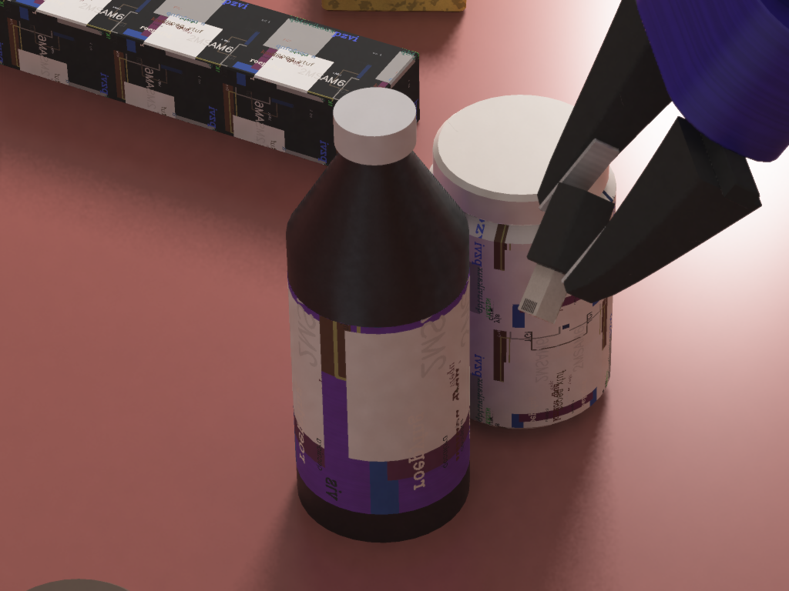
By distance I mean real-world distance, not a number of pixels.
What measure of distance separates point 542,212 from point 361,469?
0.119 meters

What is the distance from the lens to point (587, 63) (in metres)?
1.593

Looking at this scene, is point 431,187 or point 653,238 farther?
point 431,187

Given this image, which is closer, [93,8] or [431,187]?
[431,187]

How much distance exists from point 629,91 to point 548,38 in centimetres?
58.7

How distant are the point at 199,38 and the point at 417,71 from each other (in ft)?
0.320

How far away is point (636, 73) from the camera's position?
3.350ft

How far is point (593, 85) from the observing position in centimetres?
104.0

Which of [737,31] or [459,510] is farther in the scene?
[459,510]

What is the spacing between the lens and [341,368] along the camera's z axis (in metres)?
1.297

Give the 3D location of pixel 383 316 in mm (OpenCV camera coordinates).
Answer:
(-4, 8, 1277)

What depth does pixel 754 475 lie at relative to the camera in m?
1.375

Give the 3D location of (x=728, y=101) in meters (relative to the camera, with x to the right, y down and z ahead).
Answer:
(0.092, -0.054, 0.965)

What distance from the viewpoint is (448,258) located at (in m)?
1.278

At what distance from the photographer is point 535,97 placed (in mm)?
1371

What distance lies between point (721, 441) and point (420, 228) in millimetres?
190

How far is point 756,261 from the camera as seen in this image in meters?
1.480

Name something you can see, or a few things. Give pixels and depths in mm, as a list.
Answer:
- plug (562, 246): 1026 mm
